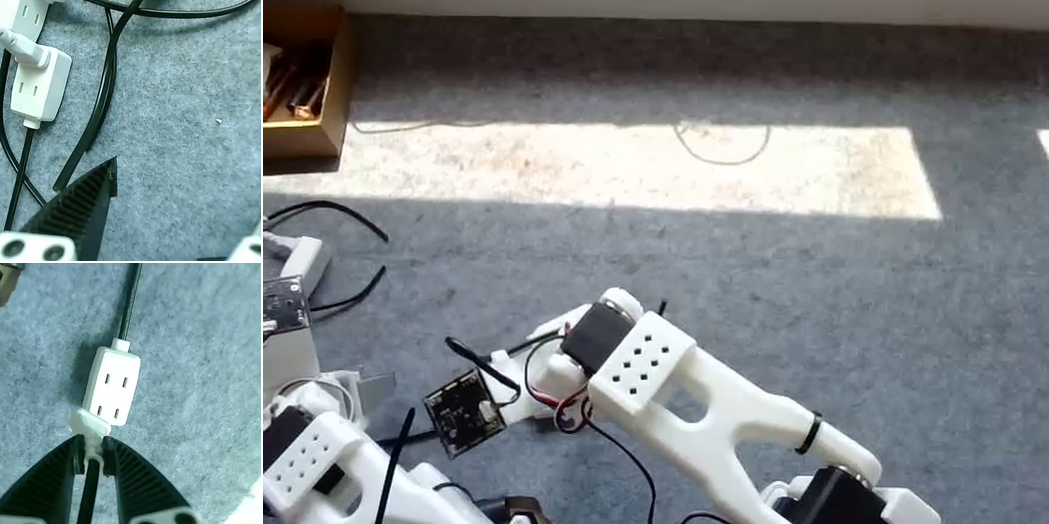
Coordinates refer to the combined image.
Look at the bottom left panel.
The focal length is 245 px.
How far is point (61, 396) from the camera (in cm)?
17.4
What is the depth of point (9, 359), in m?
0.158
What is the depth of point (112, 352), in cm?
15.4
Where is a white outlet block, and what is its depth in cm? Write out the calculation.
Position in the image: (112, 385)
Opposite edges: (89, 374), (135, 387)
Span in the image = sqrt((135 - 89)^2 + (387 - 374)^2) = 48 px
Real span ≈ 3.2 cm
Distance from the camera = focal length * real span / span in the image = 245 * 3.2 / 48 = 16.3 cm
